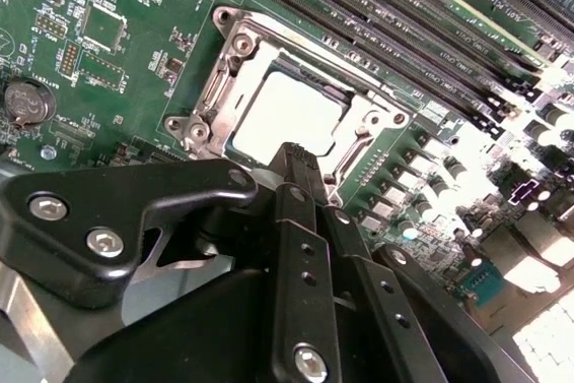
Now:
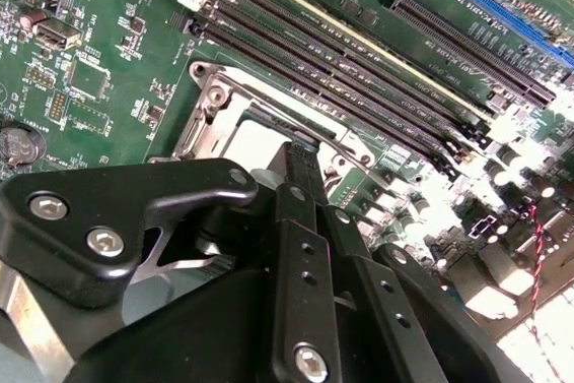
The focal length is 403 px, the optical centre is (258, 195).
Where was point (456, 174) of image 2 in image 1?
[500, 131]
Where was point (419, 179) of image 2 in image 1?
[455, 141]
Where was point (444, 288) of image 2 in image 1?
[478, 261]
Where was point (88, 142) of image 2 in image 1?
[102, 100]
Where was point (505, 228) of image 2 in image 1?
[547, 193]
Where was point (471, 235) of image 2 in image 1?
[510, 201]
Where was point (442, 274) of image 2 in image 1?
[475, 247]
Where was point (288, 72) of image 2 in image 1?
[320, 18]
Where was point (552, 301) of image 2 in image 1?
out of view
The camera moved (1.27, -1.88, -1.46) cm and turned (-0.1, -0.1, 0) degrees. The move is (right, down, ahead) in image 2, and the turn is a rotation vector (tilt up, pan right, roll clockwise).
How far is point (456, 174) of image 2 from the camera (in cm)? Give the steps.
Match in image 1: (500, 131)
Lens distortion: small
With the camera's turn undone = (500, 131) rotated by (0.1, 0.1, 0) degrees = (501, 130)
Disparity in x = 501 - 456 = 45 px
Pixels from centre = 501 - 258 = 243 px
Depth = (focal length × move right - pixels from centre × move ahead) / disparity = (403 × 1.27 - 243 × (-1.46)) / 45 = (511.81 - (-354.78)) / 45 = 866.59 / 45 = 19.3 cm
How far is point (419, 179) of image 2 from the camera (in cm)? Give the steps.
Match in image 1: (455, 141)
Lens distortion: small
With the camera's turn undone = (455, 141) rotated by (0.1, 0.1, 0) degrees = (456, 140)
Disparity in y = 140 - 179 = -39 px
Pixels from centre = 140 - 195 = -55 px
Depth = (focal length × move down - pixels from centre × move ahead) / disparity = (403 × (-1.88) - (-55) × (-1.46)) / (-39) = (-757.64 - 80.3) / (-39) = -837.94 / (-39) = 21.5 cm
